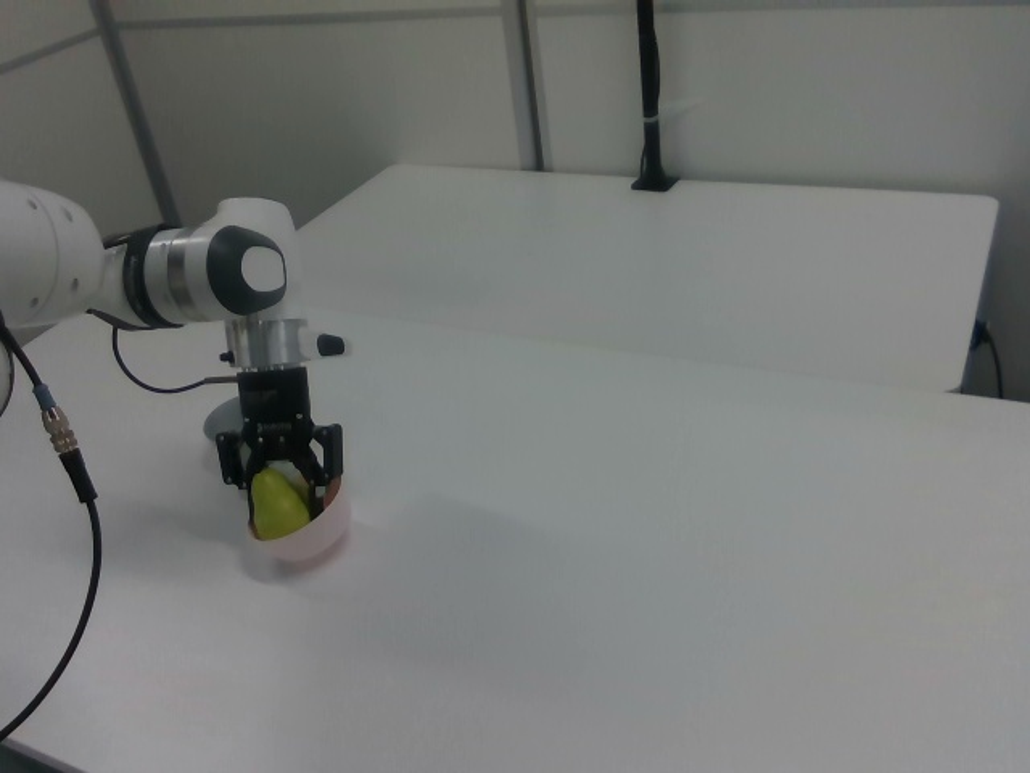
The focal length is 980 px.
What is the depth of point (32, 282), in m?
0.71
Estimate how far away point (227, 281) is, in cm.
94.6
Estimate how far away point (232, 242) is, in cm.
95.3
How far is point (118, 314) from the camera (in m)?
0.98
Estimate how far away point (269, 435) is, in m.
1.08
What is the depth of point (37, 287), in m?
0.72
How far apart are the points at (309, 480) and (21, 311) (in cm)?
40.8
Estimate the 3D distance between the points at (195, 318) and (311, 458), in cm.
20.6
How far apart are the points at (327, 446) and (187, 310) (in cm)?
20.9
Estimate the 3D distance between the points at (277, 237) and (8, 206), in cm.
36.0
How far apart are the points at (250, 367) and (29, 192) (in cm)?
35.8
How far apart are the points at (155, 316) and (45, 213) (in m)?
0.26
